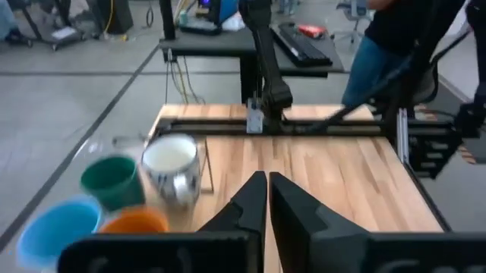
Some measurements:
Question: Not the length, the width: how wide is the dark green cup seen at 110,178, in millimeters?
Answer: approx. 94 millimeters

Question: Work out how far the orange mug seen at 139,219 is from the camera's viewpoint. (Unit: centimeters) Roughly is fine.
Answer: approx. 33 centimeters

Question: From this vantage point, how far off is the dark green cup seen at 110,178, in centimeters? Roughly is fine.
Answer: approx. 47 centimeters

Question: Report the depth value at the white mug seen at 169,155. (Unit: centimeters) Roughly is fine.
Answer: approx. 50 centimeters

